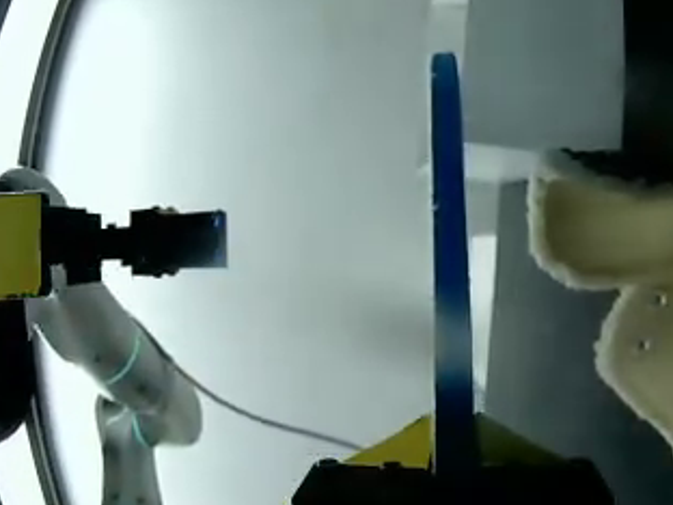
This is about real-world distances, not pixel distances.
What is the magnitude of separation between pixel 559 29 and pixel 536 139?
0.098 meters

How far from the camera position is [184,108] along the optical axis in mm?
1662

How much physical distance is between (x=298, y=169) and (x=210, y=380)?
34.20 inches

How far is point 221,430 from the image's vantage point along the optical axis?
5.559 ft

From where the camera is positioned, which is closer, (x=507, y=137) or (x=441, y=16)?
(x=507, y=137)

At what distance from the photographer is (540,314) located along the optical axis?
48.3 cm

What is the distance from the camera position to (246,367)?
1682 millimetres

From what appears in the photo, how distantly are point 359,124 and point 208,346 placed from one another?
997 millimetres

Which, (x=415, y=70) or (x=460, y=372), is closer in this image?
(x=460, y=372)

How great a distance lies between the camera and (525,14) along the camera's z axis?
0.304 meters

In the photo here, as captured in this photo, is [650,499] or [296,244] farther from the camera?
[296,244]

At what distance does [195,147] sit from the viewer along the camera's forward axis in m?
1.664

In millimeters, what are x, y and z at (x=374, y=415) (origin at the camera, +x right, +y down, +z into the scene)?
(121, 604, 1629)

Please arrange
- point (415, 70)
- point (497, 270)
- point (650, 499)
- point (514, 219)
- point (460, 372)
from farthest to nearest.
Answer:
1. point (415, 70)
2. point (497, 270)
3. point (514, 219)
4. point (650, 499)
5. point (460, 372)

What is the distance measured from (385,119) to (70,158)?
1347 millimetres

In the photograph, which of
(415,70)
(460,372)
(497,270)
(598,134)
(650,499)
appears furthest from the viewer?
(415,70)

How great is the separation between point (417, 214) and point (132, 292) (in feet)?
3.815

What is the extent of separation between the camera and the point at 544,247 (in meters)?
0.148

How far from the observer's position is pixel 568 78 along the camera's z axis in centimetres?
30.7

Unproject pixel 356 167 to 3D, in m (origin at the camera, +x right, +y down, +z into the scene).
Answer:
(0.067, -0.300, 1.604)

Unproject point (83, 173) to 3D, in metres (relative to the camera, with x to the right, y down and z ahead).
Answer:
(-1.098, -0.320, 1.705)

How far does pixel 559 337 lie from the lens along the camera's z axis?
420 millimetres

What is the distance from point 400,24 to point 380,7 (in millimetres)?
106
